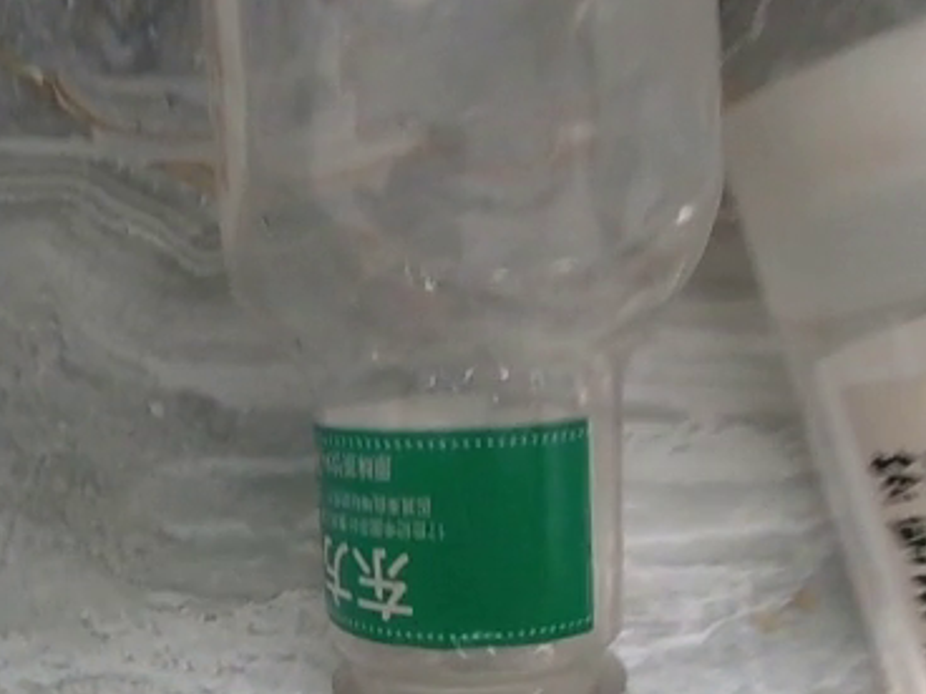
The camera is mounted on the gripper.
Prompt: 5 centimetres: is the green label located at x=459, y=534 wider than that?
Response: No

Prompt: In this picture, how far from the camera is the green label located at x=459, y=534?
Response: Roughly 0.118 metres from the viewpoint.

